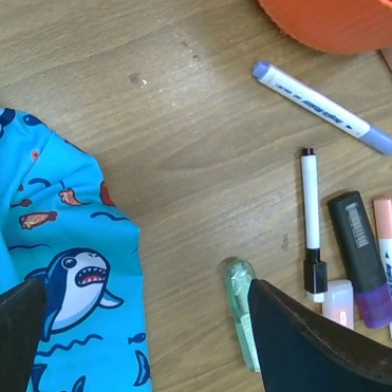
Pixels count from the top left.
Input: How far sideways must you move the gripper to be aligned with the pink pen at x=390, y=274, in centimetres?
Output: Right by 18.1 cm.
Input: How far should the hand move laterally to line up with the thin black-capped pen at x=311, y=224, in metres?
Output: Right by 0.112 m.
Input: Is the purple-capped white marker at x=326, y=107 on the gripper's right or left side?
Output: Right.
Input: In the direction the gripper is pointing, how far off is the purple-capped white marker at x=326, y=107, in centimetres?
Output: 16.4 cm.
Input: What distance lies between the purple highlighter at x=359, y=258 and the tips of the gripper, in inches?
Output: 8.4 in.
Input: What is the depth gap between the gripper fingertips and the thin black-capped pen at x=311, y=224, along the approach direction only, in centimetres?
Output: 11.4 cm.
